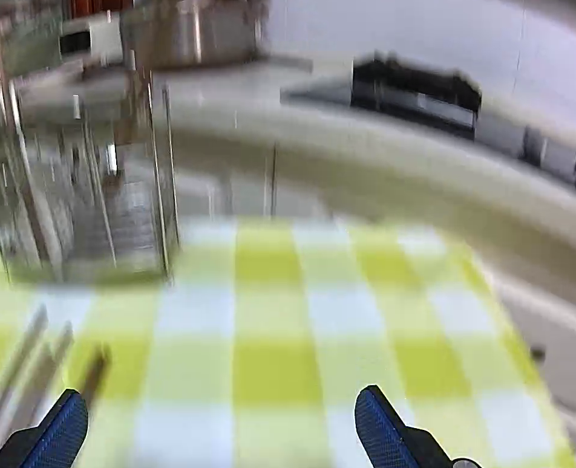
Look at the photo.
Say the depth of pixel (71, 166). Round it.

21 centimeters

Judge whether pixel (270, 84) lies more than 100 centimeters away from the camera. (yes/no)

no

What's the distance to pixel (498, 326) from the camera position? Round it.

28 centimeters

